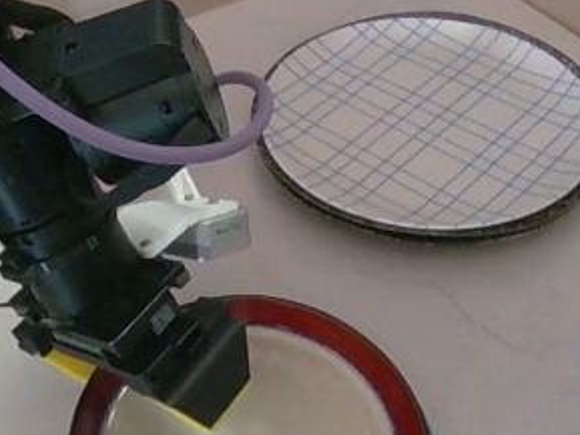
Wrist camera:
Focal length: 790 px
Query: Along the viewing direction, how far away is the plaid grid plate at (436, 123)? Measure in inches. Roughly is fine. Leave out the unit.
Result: 25
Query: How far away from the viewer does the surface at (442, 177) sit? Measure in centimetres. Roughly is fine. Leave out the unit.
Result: 59
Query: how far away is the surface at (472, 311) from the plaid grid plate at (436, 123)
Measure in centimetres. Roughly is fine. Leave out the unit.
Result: 16
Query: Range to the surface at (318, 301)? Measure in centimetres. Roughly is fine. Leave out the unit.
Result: 56
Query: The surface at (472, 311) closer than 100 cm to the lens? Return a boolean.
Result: True
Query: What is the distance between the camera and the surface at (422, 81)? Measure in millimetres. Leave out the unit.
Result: 672
